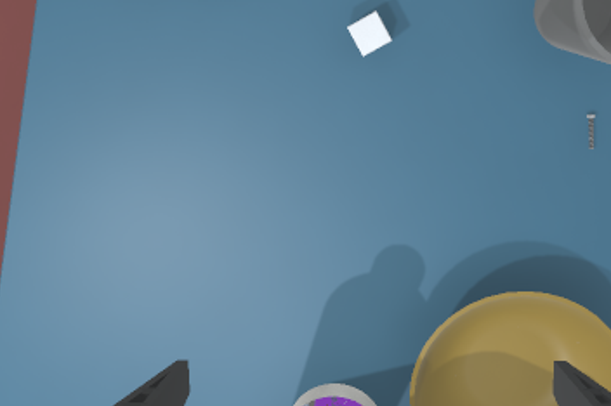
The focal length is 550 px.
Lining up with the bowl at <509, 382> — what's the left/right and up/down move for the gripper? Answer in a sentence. Lining up the fingers on the bowl means moving them 9.7 cm right and 13.4 cm down.
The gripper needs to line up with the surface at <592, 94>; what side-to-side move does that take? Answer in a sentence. Measured left/right from the fingertips, the surface at <592, 94> sits 14.4 cm right.
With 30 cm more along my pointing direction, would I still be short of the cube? No.
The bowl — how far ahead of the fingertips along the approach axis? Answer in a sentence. In the gripper's forward direction, the gap from the tips to the bowl measures 21.4 cm.
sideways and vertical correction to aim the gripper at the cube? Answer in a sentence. Aligning the claw with the cube in the gripper frame takes 0.1 cm left and 10.2 cm up.
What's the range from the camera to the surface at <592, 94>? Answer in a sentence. The range from the camera to the surface at <592, 94> is 35.5 cm.
